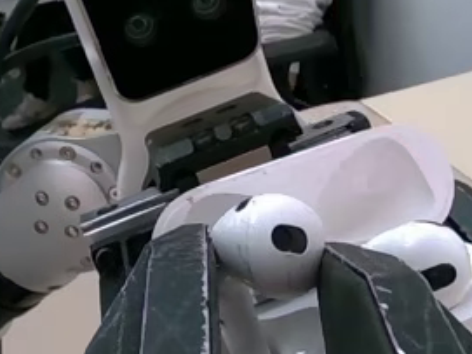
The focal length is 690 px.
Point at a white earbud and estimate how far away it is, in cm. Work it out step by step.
Location: (427, 246)
Endpoints: (394, 228), (470, 284)
Span in the image = sqrt((470 - 394)^2 + (284 - 228)^2) = 94 px
True span ≈ 1.6 cm
Distance from the camera = focal length * true span / span in the image = 690 * 1.6 / 94 = 11.7 cm
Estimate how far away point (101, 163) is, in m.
0.256
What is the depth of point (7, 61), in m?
0.245
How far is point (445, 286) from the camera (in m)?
0.119
